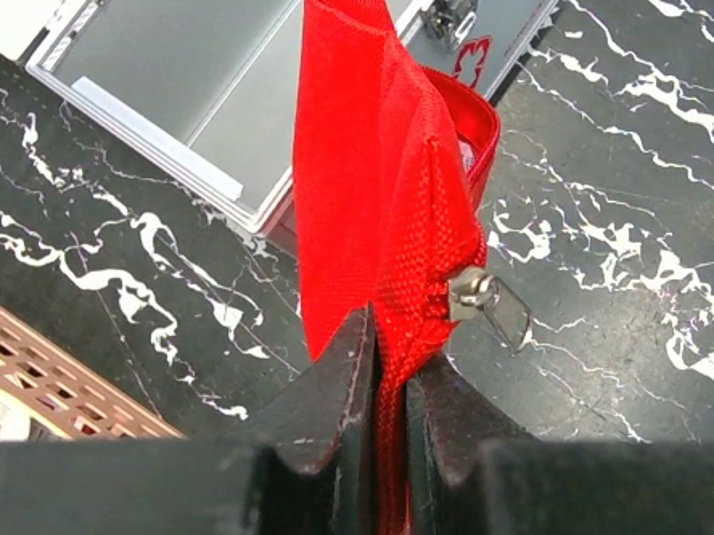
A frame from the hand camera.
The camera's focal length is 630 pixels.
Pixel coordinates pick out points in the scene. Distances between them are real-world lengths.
line length point [372, 103] to point [5, 5]: 26.1 cm
range point [60, 74] to point [520, 140]: 26.4 cm
point [333, 69] to point [338, 183] dist: 3.5 cm
point [520, 140] depth (from camera): 39.8 cm
point [333, 69] depth value: 18.5 cm
distance from camera to point [338, 183]: 17.9 cm
point [631, 286] camera depth: 38.6 cm
